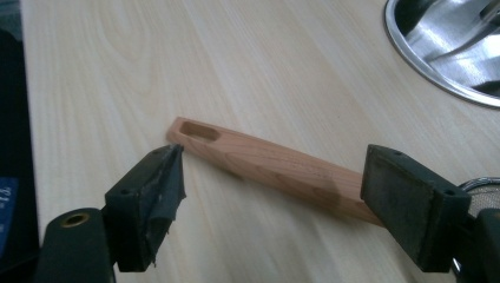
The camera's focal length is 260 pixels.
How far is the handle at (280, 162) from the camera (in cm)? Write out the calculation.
Physical size ≈ 2.1 cm
Endpoints: (272, 186), (286, 147)
Size in the image = sqrt((286 - 272)^2 + (186 - 147)^2) = 41 px
Distance = focal length * physical size / size in the image = 260 * 2.1 / 41 = 13.3 cm
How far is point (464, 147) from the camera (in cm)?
16.4
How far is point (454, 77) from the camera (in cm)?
18.7
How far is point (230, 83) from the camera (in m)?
0.169
